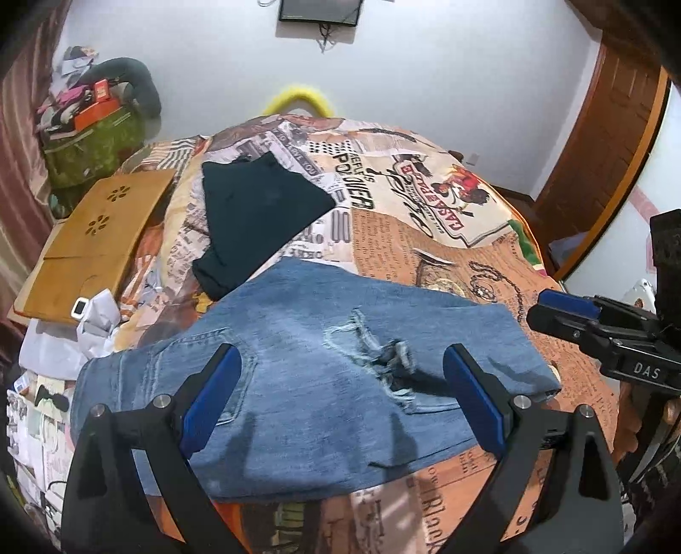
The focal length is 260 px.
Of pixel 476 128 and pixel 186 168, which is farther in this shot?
pixel 476 128

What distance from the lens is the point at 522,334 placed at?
308 mm

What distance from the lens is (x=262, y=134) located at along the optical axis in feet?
2.062

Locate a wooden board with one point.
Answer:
(98, 239)

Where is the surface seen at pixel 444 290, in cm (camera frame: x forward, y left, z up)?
(37.7, -15.5, -2.3)

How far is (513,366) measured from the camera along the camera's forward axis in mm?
250

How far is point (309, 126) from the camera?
2.197 ft

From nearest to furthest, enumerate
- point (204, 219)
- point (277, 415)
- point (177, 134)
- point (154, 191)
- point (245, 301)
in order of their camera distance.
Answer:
point (277, 415)
point (245, 301)
point (204, 219)
point (154, 191)
point (177, 134)

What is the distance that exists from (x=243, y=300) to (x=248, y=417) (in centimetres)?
13.4

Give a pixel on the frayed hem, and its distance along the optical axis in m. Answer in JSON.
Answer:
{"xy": [390, 362], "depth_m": 0.215}

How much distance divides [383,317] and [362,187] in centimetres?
28.0

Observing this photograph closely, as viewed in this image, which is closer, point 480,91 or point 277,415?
point 277,415

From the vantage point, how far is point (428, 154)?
0.678m

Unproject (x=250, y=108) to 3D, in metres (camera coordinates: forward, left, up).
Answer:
(1.210, 0.523, 0.952)

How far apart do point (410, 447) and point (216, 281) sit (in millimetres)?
337

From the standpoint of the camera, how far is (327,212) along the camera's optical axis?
1.297 ft

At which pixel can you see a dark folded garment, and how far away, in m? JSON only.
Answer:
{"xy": [260, 209], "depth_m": 0.458}

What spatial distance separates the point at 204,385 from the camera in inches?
2.96

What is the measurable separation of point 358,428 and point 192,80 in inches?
65.75

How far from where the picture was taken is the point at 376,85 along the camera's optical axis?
1208 millimetres
